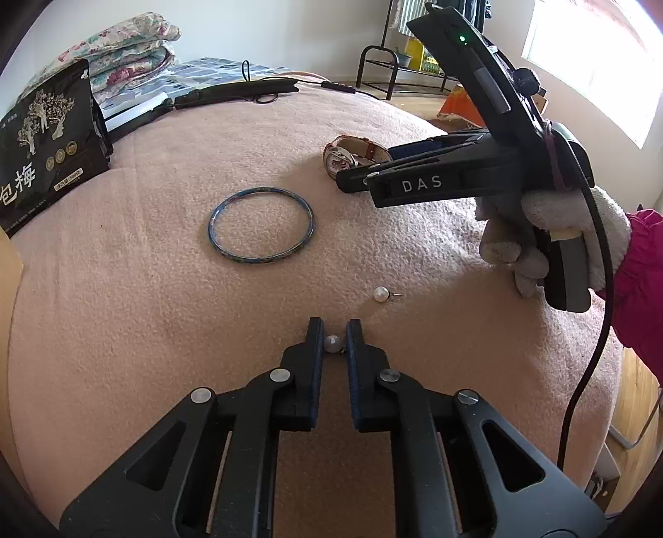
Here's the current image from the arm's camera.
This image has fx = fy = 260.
Of pixel (438, 73) and pixel (236, 365), the one farther from the camera is pixel (438, 73).
Of pixel (441, 348) and pixel (238, 409), the one farther from the camera is pixel (441, 348).
The distance between the lens and pixel (314, 324) is 4.5 in.
